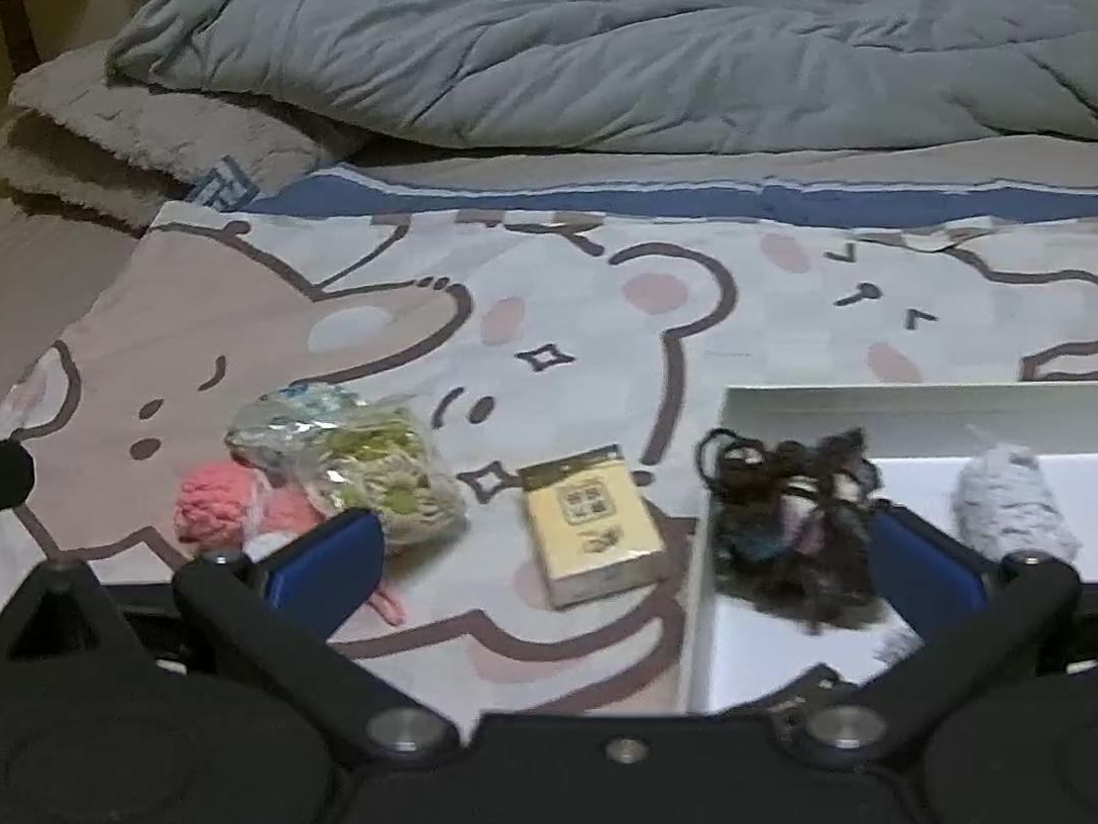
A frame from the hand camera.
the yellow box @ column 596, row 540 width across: 2 inches
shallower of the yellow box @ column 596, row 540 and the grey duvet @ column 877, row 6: the yellow box
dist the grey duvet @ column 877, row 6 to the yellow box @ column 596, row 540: 26 inches
